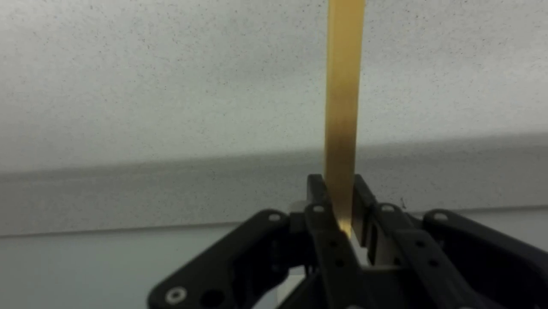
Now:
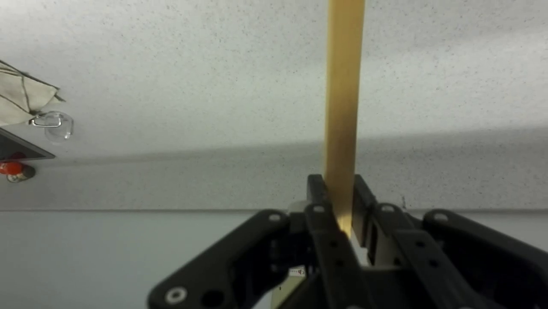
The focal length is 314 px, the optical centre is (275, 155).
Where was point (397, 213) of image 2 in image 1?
on the gripper
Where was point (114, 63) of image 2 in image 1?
[24, 64]
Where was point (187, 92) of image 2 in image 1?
[111, 100]
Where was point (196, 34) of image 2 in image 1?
[123, 39]
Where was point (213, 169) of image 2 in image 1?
[139, 185]
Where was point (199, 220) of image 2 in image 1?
[122, 241]
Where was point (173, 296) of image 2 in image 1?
on the gripper
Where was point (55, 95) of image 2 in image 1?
out of view
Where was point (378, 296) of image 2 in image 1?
on the gripper
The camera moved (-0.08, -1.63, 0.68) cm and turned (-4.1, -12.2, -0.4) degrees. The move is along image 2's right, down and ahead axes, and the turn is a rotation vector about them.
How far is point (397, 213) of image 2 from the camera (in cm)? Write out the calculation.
Same point in image 1: it moves with the camera, so can't triangulate
Depth ≈ 12.5 cm
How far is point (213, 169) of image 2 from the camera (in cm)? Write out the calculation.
Same point in image 1: (139, 185)
Lens distortion: small
Without the rotation = (139, 185) rotated by (4.1, 12.2, 0.4) degrees = (213, 160)
Disparity in y = 160 − 169 = -9 px, too small to triangulate
Depth ≈ 59.4 cm
